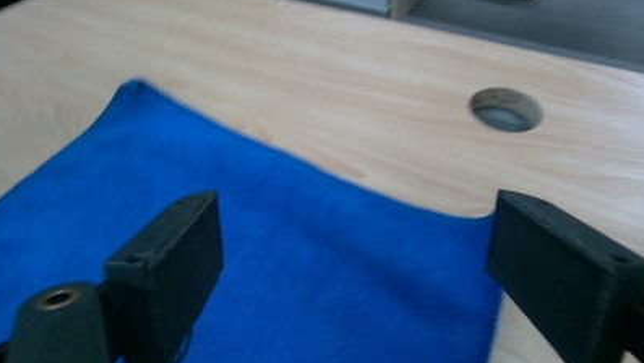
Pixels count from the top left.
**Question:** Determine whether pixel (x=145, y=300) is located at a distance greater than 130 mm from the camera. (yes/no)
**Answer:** no

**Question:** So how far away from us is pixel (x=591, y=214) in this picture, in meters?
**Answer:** 0.193 m

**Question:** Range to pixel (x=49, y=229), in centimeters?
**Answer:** 21.2 cm

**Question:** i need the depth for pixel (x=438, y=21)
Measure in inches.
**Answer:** 56.6 in

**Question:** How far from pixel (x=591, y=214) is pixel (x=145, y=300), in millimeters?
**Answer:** 224 mm

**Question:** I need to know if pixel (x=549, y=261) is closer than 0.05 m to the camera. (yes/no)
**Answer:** no

